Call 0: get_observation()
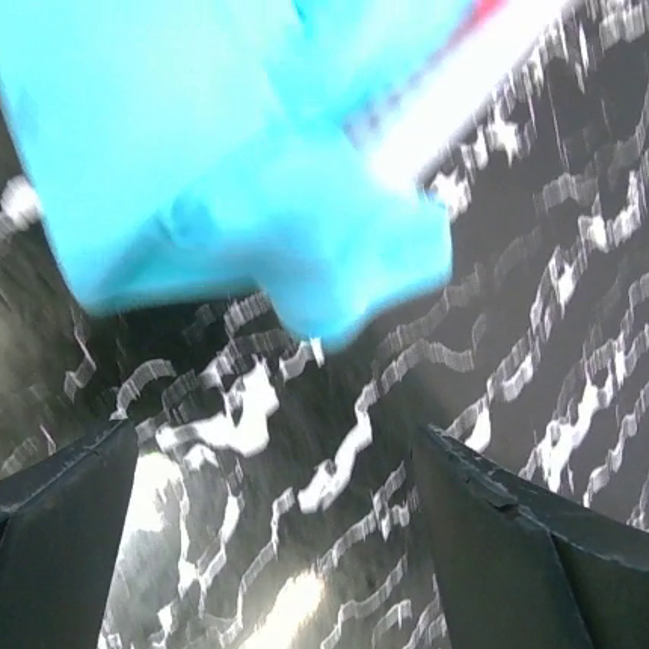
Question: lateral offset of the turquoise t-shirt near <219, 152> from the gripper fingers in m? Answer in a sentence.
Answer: Measured sideways from the fingers, the position of the turquoise t-shirt near <219, 152> is 0.013 meters left.

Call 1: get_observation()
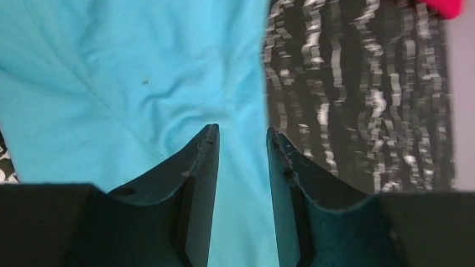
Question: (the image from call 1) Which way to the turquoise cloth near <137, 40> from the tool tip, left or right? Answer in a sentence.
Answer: Aligning the TCP with the turquoise cloth near <137, 40> requires a shift to the left.

